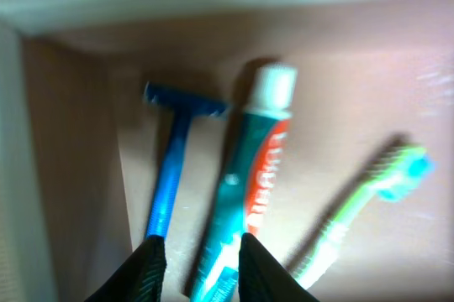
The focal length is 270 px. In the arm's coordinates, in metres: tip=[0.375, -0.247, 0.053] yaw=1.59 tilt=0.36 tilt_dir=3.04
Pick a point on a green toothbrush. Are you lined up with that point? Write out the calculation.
Green toothbrush: at (395, 173)
Where the gripper would land: (188, 201)
Gap right in the picture: about 0.111 m
Gap up in the picture: about 0.018 m
Picture right, in the arm's axes = (cos(yaw), sin(yaw)) = (cos(1.59), sin(1.59)) = (-0.019, 1.000)
Picture up, in the arm's axes = (-sin(yaw), cos(yaw)) = (-1.000, -0.019)
Move = gap right * picture right + gap up * picture up = 0.111 * (-0.019, 1.000) + 0.018 * (-1.000, -0.019) = (-0.020, 0.111) m
New position = tip + move = (0.375, -0.247) + (-0.020, 0.111) = (0.355, -0.136) m
Length of the move = sqrt((-0.020)^2 + 0.111^2) = 0.113 m
Lined up (within 0.02 m)? 0.113 >= 0.02, so no
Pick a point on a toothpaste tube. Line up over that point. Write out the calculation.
Toothpaste tube: at (247, 181)
Where the gripper would land: (188, 201)
Gap right in the picture: about 0.027 m
Gap up in the picture: about 0.015 m
Picture right, in the arm's axes = (cos(yaw), sin(yaw)) = (cos(1.59), sin(1.59)) = (-0.019, 1.000)
Picture up, in the arm's axes = (-sin(yaw), cos(yaw)) = (-1.000, -0.019)
Move = gap right * picture right + gap up * picture up = 0.027 * (-0.019, 1.000) + 0.015 * (-1.000, -0.019) = (-0.016, 0.027) m
New position = tip + move = (0.375, -0.247) + (-0.016, 0.027) = (0.359, -0.220) m
Length of the move = sqrt((-0.016)^2 + 0.027^2) = 0.031 m
Lined up already (within 0.02 m)? 0.031 >= 0.02, so no
